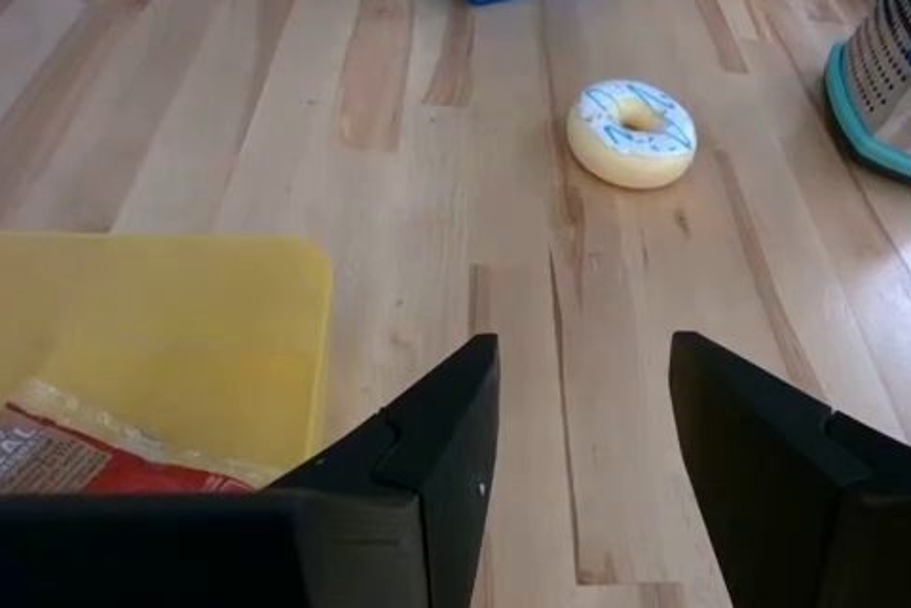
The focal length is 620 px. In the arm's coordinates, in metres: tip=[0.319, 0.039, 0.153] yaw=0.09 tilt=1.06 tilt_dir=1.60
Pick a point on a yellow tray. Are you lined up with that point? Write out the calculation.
Yellow tray: at (147, 331)
Where the gripper would land if it went straight down: (514, 586)
Offset right in the image ≈ -0.163 m
Offset up in the image ≈ 0.089 m
Image right, in the arm's axes = (cos(yaw), sin(yaw)) = (cos(0.09), sin(0.09)) = (0.996, 0.090)
Image up, in the arm's axes = (-sin(yaw), cos(yaw)) = (-0.090, 0.996)
Move = offset right * image right + offset up * image up = -0.163 * (0.996, 0.090) + 0.089 * (-0.090, 0.996) = (-0.170, 0.074) m
New position = tip + move = (0.319, 0.039) + (-0.170, 0.074) = (0.149, 0.113) m
Distance to move = sqrt((-0.170)^2 + 0.074^2) = 0.185 m
Lined up (within 0.02 m)? 0.185 >= 0.02, so no
